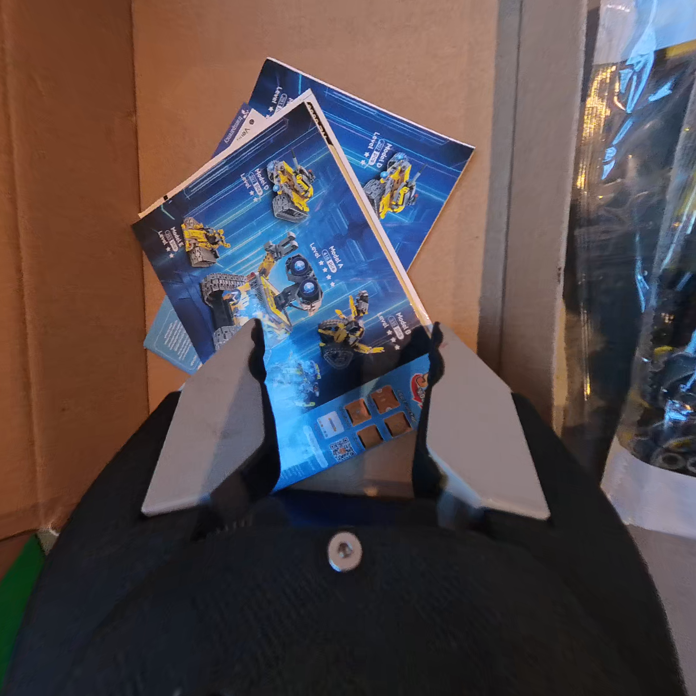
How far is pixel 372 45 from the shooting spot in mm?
156

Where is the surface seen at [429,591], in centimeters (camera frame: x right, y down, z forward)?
(1.3, 3.8, 4.5)

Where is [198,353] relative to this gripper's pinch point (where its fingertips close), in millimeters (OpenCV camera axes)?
(-93, 19, 30)

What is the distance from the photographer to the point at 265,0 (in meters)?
0.163

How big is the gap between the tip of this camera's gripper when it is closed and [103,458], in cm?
16.0

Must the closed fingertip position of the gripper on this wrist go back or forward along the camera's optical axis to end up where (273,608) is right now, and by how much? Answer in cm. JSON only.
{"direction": "back", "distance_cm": 10.9}

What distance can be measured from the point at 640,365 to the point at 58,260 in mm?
272

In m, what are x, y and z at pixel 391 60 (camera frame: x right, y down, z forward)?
(0.023, -0.153, 0.155)

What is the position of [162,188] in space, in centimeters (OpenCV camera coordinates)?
(-11.5, -9.9, 18.2)

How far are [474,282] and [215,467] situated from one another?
0.148 metres

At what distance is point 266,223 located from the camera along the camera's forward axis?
169 mm

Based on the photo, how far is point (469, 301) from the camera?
15.9 cm

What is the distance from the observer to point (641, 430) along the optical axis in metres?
0.126

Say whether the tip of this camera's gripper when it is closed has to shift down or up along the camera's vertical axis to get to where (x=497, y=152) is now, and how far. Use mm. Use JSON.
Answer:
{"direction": "up", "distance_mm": 86}

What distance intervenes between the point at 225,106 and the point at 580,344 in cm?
23.9

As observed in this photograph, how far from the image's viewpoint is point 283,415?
17.3 centimetres

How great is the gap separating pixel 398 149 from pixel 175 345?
0.573 feet

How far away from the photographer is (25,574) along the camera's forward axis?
212 mm

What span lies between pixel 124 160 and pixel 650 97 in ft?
0.836

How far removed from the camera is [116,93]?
16.9cm

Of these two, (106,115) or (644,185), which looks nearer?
(644,185)

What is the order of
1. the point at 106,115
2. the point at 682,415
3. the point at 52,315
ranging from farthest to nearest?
the point at 106,115 > the point at 52,315 > the point at 682,415

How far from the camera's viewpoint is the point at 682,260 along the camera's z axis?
11.5cm

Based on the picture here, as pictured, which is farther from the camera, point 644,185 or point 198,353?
point 198,353

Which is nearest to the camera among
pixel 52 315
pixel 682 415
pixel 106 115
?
pixel 682 415

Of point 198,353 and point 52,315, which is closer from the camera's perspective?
point 52,315

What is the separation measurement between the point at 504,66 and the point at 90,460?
0.299 m
